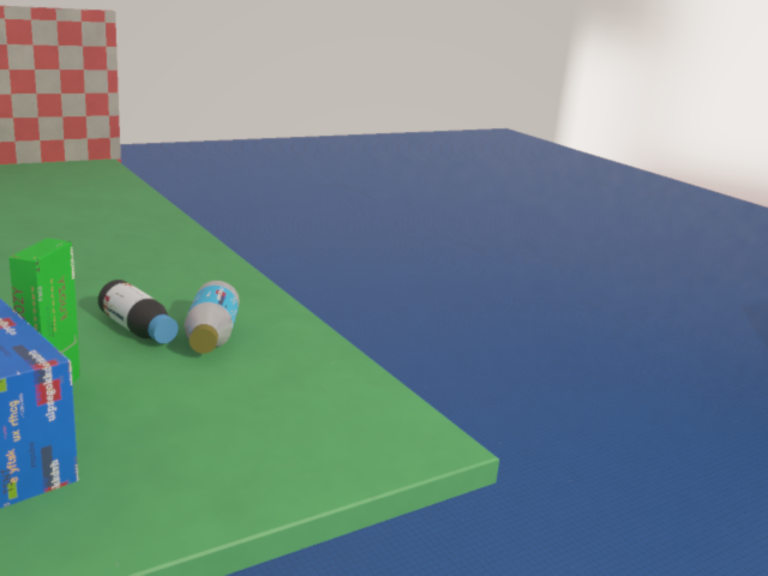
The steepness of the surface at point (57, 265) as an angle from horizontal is 90°.
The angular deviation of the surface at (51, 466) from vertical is 0°.
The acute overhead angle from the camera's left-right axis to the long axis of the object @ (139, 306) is 46°.
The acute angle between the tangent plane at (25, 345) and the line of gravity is 90°.
